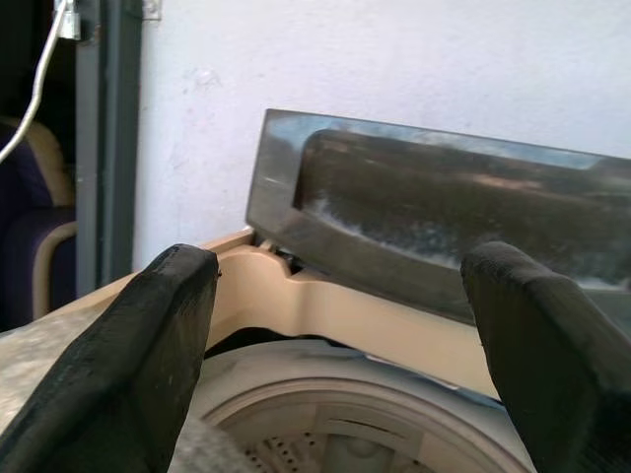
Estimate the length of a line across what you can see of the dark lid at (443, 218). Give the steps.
True span ≈ 16.0 cm
Endpoints: (430, 311), (456, 134)
Apparent span = sqrt((456 - 430)^2 + (311 - 134)^2) = 179 px
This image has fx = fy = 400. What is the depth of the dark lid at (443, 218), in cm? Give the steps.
Depth = focal length * true span / apparent span = 400 * 16.0 / 179 = 35.8 cm
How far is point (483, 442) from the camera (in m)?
0.404
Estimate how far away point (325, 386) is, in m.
0.454
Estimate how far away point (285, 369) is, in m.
0.450
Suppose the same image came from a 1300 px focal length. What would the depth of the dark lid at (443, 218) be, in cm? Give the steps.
Depth = focal length * true span / apparent span = 1300 * 16.0 / 179 = 116.2 cm
